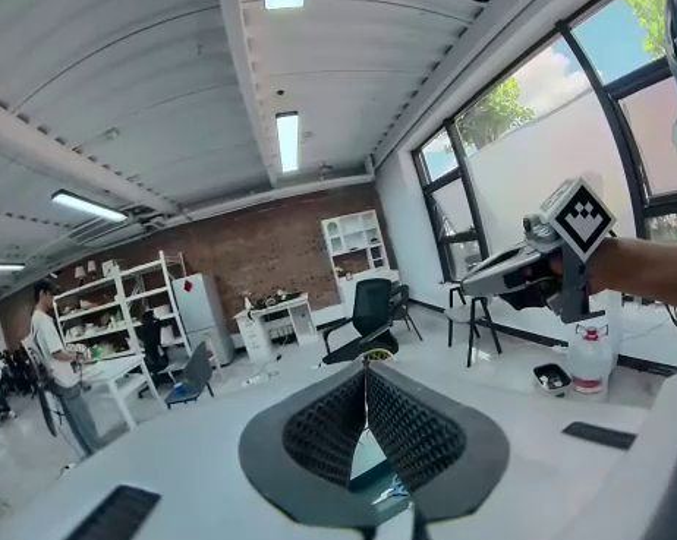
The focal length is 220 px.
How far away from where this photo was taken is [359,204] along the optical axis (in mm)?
4509

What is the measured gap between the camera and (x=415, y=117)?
2496 mm

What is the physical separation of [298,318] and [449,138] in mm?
3807

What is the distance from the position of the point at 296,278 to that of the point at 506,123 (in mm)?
4157

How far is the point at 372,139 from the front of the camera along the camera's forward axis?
340.4cm

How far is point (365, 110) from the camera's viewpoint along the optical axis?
251.0 cm

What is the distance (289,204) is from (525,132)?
3980mm

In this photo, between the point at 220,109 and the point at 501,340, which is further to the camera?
the point at 501,340

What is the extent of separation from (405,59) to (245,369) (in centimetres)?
464.4

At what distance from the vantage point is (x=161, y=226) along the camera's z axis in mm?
3676

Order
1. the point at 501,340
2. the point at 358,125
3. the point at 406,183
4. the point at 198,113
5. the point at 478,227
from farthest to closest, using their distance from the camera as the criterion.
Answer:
the point at 406,183
the point at 358,125
the point at 478,227
the point at 501,340
the point at 198,113

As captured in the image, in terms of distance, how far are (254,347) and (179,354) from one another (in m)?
1.589

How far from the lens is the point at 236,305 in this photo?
4.228m

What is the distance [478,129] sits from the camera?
208.3 centimetres

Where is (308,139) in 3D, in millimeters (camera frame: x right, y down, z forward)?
(-483, -1927, 2978)

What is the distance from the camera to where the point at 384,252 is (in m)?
4.421

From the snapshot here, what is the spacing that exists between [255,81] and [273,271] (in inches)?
128.02

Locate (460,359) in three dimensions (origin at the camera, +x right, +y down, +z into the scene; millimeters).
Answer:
(1279, 980, 2070)

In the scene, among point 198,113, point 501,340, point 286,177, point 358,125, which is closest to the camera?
point 198,113

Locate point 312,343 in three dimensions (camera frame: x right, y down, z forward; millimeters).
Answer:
(-461, 1288, 3825)

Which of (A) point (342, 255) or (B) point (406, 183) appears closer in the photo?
(B) point (406, 183)

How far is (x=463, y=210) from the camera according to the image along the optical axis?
9.354ft

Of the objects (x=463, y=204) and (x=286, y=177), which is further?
(x=286, y=177)
